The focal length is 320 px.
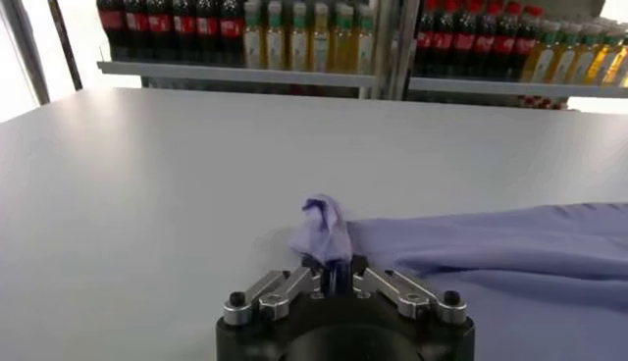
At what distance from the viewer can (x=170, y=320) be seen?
0.634 ft

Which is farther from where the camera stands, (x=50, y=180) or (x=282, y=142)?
(x=282, y=142)

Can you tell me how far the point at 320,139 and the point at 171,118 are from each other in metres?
0.22

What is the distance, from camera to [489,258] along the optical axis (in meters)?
0.26

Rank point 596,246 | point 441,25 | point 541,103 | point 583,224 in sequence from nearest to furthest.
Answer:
point 596,246
point 583,224
point 441,25
point 541,103

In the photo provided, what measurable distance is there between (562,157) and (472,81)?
75.5 centimetres

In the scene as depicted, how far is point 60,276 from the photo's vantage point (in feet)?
0.70

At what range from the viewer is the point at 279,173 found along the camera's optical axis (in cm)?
35.5

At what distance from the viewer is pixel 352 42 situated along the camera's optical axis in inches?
41.48

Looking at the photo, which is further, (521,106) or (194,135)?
(521,106)

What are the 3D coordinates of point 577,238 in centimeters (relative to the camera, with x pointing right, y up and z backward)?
(21.8, -4.6, -26.7)

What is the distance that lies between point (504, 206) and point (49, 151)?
491 mm

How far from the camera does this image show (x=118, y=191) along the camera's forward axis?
0.30 metres

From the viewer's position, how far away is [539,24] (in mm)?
1050

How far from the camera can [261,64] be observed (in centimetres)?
106.0

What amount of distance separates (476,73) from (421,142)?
853 mm

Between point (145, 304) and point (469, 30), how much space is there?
1193mm

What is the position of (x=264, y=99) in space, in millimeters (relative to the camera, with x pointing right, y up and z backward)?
(-90, 143, -550)

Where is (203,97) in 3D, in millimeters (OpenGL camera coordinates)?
(-190, 144, -539)

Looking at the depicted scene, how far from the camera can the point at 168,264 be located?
0.23 metres

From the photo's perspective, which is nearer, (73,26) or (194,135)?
(194,135)

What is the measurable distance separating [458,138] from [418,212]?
0.694ft

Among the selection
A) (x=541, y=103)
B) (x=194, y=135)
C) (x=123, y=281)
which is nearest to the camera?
(x=123, y=281)
